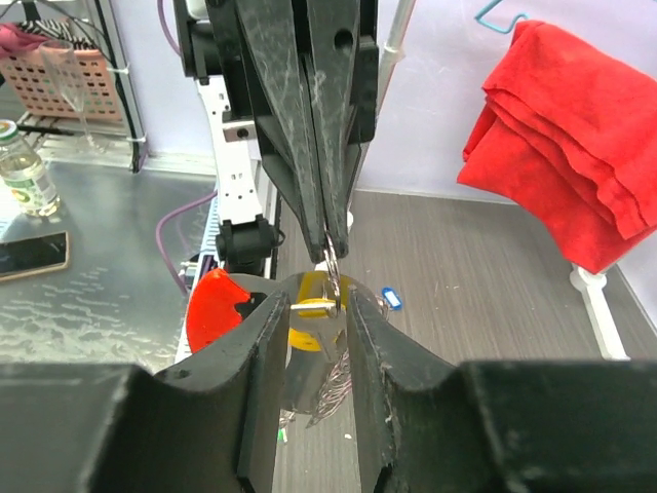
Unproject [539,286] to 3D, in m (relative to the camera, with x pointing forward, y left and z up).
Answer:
(0.774, -0.418, -0.067)

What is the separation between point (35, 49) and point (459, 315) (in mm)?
925

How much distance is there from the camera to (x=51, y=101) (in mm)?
861

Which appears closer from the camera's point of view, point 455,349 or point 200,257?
point 455,349

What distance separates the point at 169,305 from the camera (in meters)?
0.648

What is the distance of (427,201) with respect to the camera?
0.889 metres

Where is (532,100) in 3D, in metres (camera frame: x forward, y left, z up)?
(0.578, -0.303, 0.218)

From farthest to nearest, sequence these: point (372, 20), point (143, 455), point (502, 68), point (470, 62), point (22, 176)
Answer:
point (470, 62), point (22, 176), point (502, 68), point (372, 20), point (143, 455)

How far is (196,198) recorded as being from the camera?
80.8cm

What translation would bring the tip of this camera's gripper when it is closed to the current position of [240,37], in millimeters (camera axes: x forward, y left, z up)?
(10, 31, 103)

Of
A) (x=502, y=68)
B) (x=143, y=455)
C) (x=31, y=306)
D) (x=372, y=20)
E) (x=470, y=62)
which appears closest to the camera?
(x=143, y=455)

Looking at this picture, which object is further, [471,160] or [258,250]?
[471,160]

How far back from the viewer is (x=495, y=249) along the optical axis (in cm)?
82.3

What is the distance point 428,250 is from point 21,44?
866 millimetres

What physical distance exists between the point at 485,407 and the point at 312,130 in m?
0.134

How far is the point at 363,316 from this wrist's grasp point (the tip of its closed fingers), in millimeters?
39

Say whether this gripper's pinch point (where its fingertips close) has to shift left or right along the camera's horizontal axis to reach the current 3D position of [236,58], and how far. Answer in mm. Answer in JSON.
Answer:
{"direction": "left", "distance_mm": 36}

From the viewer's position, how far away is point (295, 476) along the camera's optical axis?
0.517 meters

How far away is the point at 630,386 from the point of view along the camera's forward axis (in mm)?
33

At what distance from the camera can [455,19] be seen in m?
0.673

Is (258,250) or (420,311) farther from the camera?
(420,311)

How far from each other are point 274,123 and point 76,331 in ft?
1.879

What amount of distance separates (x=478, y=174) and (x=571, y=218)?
6.36 inches

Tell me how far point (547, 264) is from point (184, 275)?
0.704m

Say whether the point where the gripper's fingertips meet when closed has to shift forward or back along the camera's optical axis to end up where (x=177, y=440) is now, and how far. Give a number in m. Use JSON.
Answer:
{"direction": "back", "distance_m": 0.103}

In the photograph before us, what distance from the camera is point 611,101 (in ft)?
1.672

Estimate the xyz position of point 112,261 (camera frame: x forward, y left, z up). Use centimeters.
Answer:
(68.7, 36.1, -1.8)
